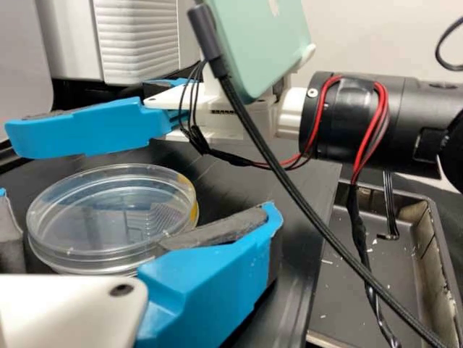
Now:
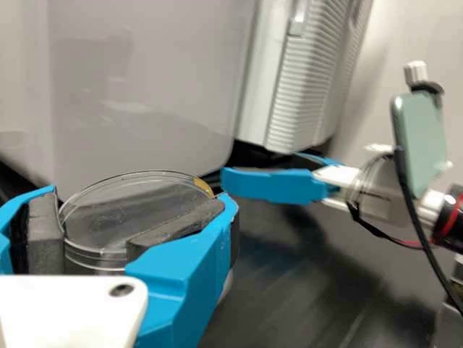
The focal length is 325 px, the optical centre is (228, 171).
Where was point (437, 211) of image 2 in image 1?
[300, 113]
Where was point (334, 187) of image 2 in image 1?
[177, 113]
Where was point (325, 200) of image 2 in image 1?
[169, 134]
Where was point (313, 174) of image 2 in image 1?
[145, 101]
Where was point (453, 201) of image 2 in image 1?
[317, 96]
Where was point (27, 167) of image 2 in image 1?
out of view
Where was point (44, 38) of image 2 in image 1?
out of view
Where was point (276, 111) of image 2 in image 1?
[101, 27]
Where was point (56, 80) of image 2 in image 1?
out of view
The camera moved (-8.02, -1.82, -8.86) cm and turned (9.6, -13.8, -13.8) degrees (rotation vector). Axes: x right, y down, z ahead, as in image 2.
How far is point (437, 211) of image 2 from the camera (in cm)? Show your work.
Same point in image 1: (300, 113)
Lens distortion: small
With the camera's turn undone = (300, 113) rotated by (-9.6, 13.8, 13.8) degrees = (393, 195)
Parallax in x = 393 - 437 = -44 px
Pixels from centre = 393 - 228 = 165 px
Depth = (focal length * move right - pixels from centre * move ahead) / parallax = (325 * (-8.02) - 165 * (-8.86)) / (-44) = (-2606.5 - (-1461.9)) / (-44) = -1144.6 / (-44) = 26.0 cm
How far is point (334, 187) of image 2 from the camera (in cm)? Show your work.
Same point in image 1: (177, 113)
Lens distortion: small
With the camera's turn undone = (177, 113) rotated by (-9.6, 13.8, 13.8) degrees = (264, 167)
Parallax in x = 264 - 334 = -70 px
Pixels from centre = 264 - 228 = 36 px
Depth = (focal length * move right - pixels from centre * move ahead) / parallax = (325 * (-8.02) - 36 * (-8.86)) / (-70) = (-2606.5 - (-318.96)) / (-70) = -2287.54 / (-70) = 32.7 cm
